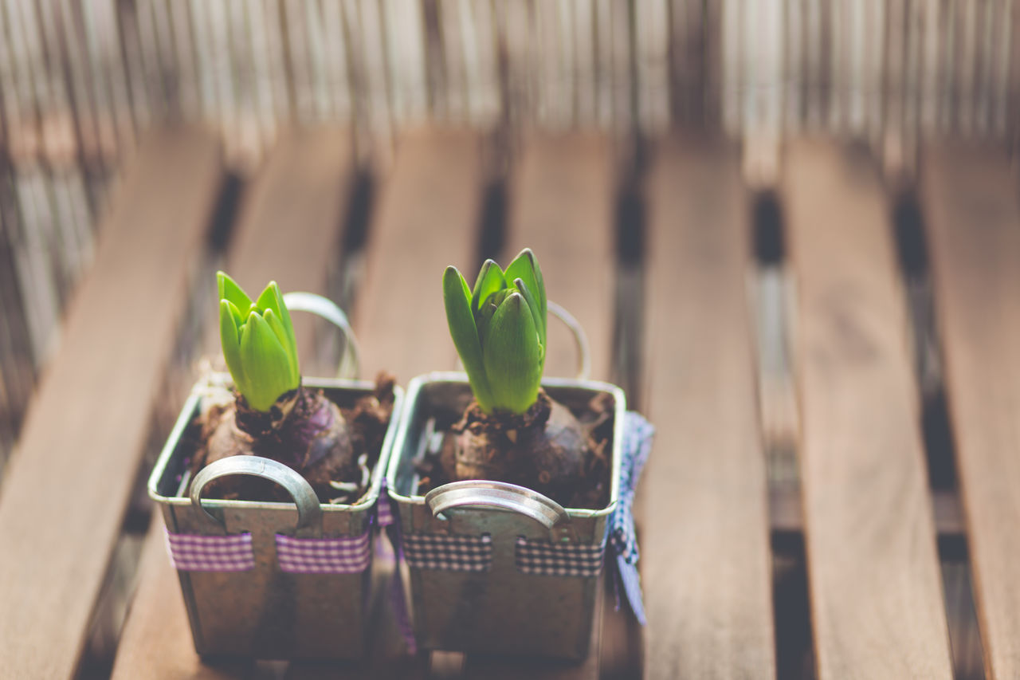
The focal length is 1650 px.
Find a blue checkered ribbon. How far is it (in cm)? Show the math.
Pixel: (625, 509)
Edges: (633, 414), (637, 620)
Size in pixels = sqrt((637 - 633)**2 + (620 - 414)**2) = 206 px
Real size ~ 8.5 cm
Depth = focal length * real size / size in pixels = 1650 * 8.5 / 206 = 68.1 cm
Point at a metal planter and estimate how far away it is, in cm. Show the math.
Pixel: (501, 532)
Edges: (448, 375), (529, 654)
Size in pixels = sqrt((529 - 448)**2 + (654 - 375)**2) = 291 px
Real size ~ 11.8 cm
Depth = focal length * real size / size in pixels = 1650 * 11.8 / 291 = 66.9 cm
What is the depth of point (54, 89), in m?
1.043
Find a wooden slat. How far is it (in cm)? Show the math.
Pixel: (704, 430)
Edges: (692, 144), (712, 675)
Size in pixels = sqrt((712 - 692)**2 + (675 - 144)**2) = 531 px
Real size ~ 26.0 cm
Depth = focal length * real size / size in pixels = 1650 * 26.0 / 531 = 80.8 cm
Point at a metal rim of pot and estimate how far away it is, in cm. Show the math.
Pixel: (268, 464)
Edges: (201, 509), (358, 366)
Size in pixels = sqrt((358 - 201)**2 + (509 - 366)**2) = 212 px
Real size ~ 8.3 cm
Depth = focal length * real size / size in pixels = 1650 * 8.3 / 212 = 64.6 cm
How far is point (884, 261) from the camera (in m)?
0.911
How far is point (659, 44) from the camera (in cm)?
100.6
